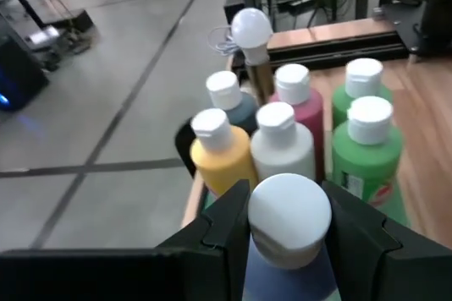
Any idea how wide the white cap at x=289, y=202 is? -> 1.0 in
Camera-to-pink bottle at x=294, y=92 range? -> 8.9 in
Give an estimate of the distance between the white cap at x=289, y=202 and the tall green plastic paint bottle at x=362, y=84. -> 6.3 in
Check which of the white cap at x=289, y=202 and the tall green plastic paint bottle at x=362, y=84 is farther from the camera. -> the tall green plastic paint bottle
